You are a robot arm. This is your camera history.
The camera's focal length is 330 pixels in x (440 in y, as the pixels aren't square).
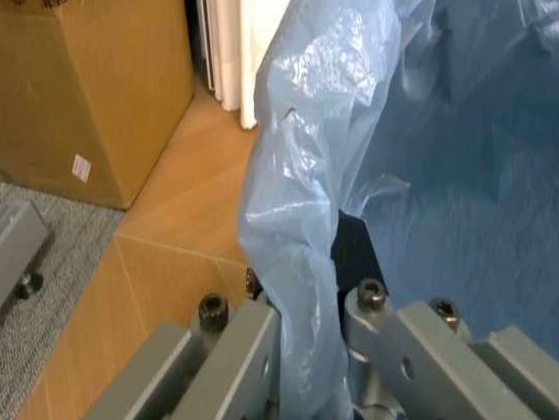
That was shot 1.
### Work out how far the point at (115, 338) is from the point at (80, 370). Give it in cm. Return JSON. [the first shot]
{"value_cm": 5.3}

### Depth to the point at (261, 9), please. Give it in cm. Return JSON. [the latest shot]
{"value_cm": 67.4}

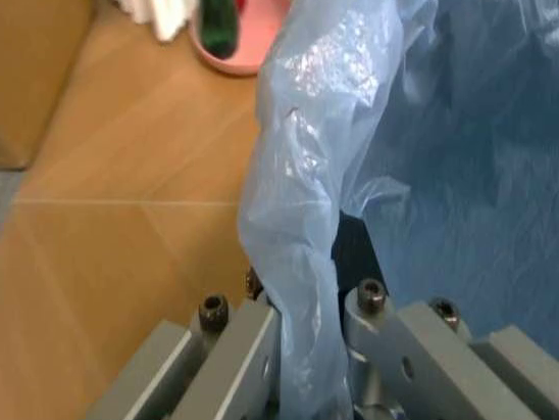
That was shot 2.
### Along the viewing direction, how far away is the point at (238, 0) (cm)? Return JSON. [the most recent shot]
{"value_cm": 62.8}

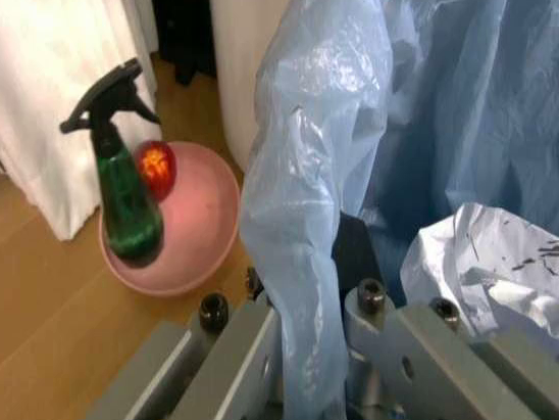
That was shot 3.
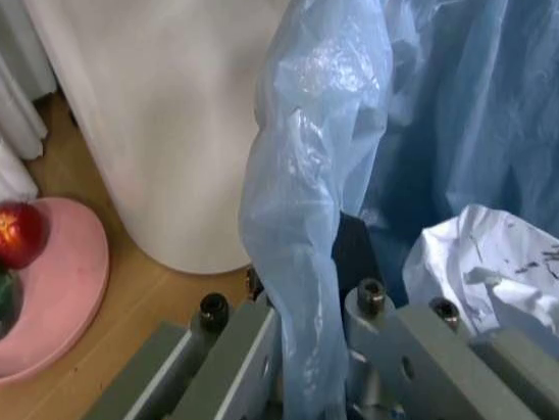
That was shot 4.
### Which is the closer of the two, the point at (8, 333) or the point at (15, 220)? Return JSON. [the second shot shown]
{"value": "point at (8, 333)"}

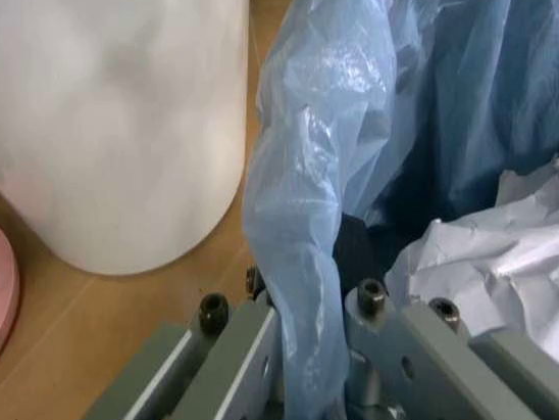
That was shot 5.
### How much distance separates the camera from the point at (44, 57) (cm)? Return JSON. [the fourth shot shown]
{"value_cm": 59.9}

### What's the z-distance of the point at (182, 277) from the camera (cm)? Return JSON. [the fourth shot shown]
{"value_cm": 50.1}

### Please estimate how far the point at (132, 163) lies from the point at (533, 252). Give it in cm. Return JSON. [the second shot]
{"value_cm": 51.3}

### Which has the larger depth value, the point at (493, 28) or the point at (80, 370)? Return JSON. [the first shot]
{"value": "point at (80, 370)"}

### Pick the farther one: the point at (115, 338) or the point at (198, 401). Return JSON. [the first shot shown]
{"value": "point at (115, 338)"}

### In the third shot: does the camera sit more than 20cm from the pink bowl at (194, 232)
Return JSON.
{"value": true}

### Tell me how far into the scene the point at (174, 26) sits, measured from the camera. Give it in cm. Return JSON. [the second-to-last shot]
{"value_cm": 25.2}

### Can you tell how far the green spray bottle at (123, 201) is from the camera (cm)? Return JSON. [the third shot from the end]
{"value_cm": 41.4}

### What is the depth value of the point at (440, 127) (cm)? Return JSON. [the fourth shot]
{"value_cm": 19.9}

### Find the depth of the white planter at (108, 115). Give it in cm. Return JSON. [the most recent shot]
{"value_cm": 27.1}

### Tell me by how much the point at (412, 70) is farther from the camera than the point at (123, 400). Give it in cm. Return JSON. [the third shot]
{"value_cm": 11.9}

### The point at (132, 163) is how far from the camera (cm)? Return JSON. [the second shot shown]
{"value_cm": 52.7}

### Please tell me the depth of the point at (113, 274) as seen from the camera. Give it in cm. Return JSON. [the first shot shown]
{"value_cm": 56.2}

